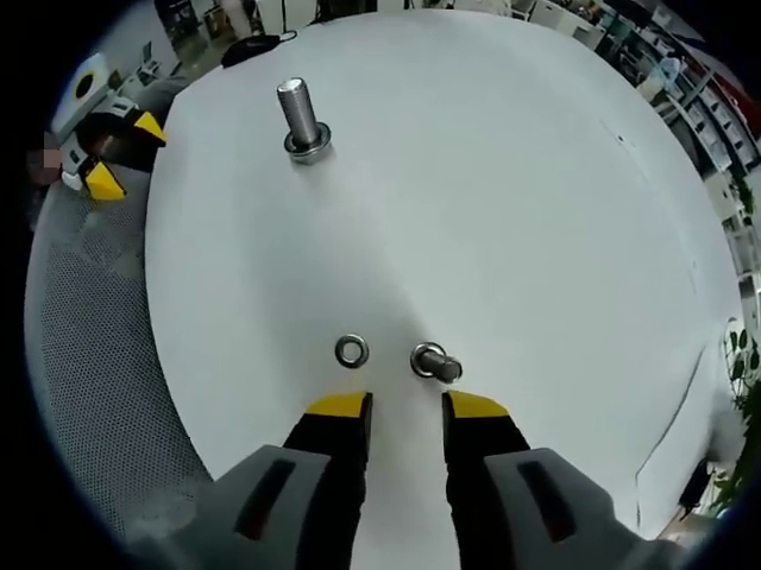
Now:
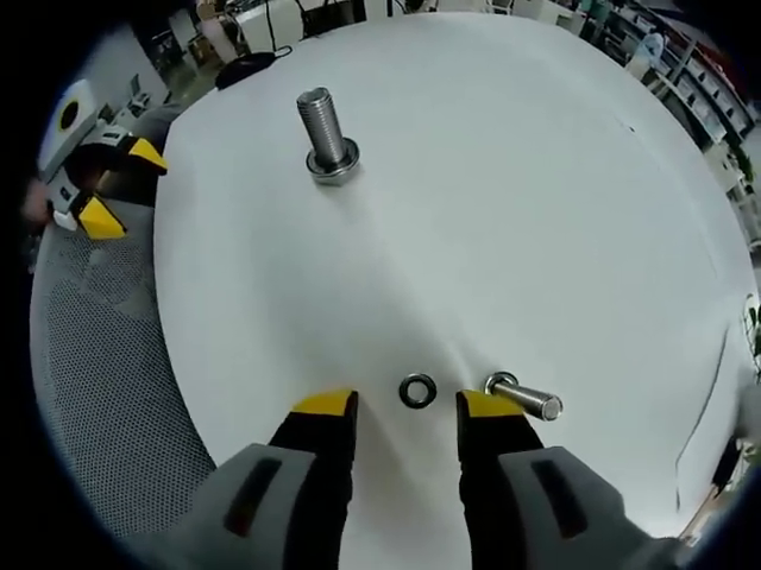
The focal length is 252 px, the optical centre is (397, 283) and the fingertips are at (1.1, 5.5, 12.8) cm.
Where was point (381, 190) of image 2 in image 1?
[347, 171]
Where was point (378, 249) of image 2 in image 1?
[345, 227]
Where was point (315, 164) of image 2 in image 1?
[292, 144]
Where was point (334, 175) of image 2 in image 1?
[307, 154]
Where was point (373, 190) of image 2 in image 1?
[341, 170]
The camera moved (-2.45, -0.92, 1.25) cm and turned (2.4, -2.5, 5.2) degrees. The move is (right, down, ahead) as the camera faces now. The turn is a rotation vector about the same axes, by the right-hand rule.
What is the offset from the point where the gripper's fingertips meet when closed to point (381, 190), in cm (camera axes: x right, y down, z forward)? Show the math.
Same point in image 1: (347, 171)
Lens distortion: too large to triangulate
Depth by eye ≈ 15.8 cm
Right of the camera ≈ -1.1 cm
Down from the camera ≈ -6.2 cm
From the fingertips = (right, down, depth) - fingertips = (-1.1, -6.2, 15.8) - (1.1, 5.5, 12.8) = (-2.2, -11.7, 3.0) cm
Would the fingertips close on that exact spot? no
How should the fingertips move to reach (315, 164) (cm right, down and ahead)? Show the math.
Same point in image 1: (292, 144)
Lens distortion: too large to triangulate
Depth by eye ≈ 14.9 cm
Right of the camera ≈ -5.5 cm
Down from the camera ≈ -8.0 cm
From the fingertips = (right, down, depth) - fingertips = (-5.5, -8.0, 14.9) - (1.1, 5.5, 12.8) = (-6.6, -13.5, 2.1) cm
Would the fingertips close on that exact spot? no
